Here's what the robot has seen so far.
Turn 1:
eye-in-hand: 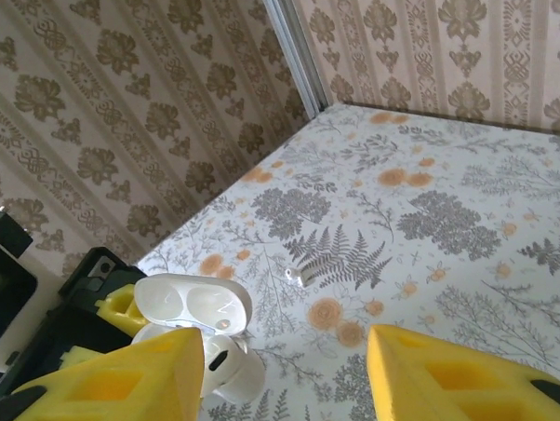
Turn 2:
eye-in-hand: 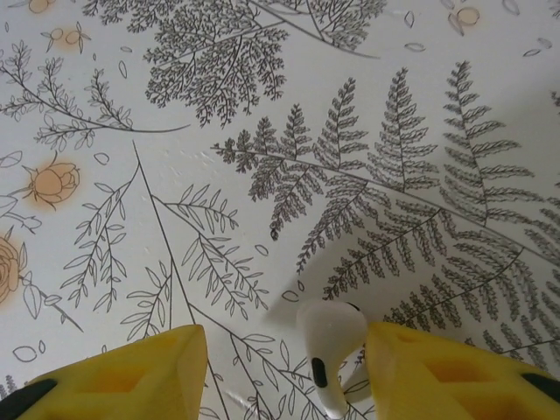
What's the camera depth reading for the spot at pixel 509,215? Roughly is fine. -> Approximately 4 inches.
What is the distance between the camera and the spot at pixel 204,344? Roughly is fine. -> Approximately 4 inches.
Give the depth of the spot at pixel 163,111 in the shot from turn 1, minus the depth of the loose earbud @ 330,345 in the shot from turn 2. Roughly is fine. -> 23 inches.
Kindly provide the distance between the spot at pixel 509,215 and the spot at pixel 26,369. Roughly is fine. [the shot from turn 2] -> Approximately 6 inches.
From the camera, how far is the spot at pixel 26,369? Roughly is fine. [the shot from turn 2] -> Approximately 4 inches.
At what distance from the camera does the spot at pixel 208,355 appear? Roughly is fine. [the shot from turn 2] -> Approximately 4 inches.
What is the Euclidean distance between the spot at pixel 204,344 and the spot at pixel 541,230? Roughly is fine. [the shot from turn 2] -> Approximately 4 inches.
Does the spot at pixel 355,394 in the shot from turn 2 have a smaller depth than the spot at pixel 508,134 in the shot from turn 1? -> Yes.
